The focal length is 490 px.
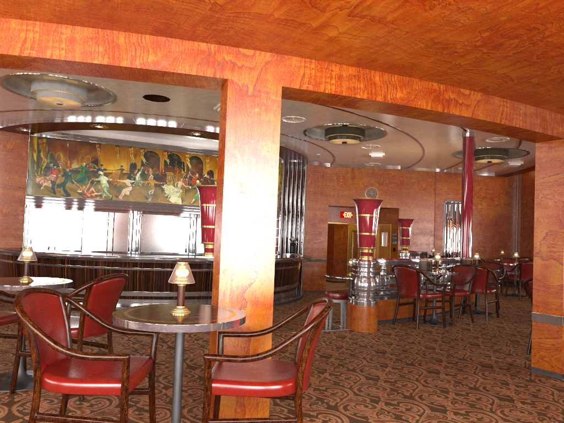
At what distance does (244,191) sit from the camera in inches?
116

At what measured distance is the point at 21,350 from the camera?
10.8ft

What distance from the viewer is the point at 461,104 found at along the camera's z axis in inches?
141

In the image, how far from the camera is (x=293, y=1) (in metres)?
2.36

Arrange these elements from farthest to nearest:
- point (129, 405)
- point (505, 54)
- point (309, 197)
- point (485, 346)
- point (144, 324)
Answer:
point (309, 197) → point (485, 346) → point (129, 405) → point (505, 54) → point (144, 324)

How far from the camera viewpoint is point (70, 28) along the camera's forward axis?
274 cm

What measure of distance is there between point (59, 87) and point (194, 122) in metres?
2.64

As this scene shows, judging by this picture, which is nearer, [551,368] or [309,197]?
[551,368]

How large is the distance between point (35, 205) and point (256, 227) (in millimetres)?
9798

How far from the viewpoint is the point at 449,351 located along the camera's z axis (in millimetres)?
5029

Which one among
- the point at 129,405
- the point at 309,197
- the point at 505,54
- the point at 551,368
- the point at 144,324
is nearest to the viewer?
the point at 144,324

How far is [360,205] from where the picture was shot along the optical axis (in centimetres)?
600

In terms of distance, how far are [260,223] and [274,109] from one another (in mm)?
711

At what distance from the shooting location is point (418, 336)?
5789 mm

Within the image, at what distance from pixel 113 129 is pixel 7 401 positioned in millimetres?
7581

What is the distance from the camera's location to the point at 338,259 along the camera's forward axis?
55.5 feet

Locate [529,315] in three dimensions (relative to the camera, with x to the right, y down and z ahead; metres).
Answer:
(3.98, 1.57, 7.85)

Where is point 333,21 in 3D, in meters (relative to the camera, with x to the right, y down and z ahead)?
(0.27, -1.03, 2.56)

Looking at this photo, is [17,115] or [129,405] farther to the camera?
[17,115]

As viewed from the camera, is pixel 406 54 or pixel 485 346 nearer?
pixel 406 54

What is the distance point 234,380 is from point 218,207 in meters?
1.16

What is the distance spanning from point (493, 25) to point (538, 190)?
2.34m

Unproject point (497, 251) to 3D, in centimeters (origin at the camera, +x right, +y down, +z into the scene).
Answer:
(639, 98, 1447)
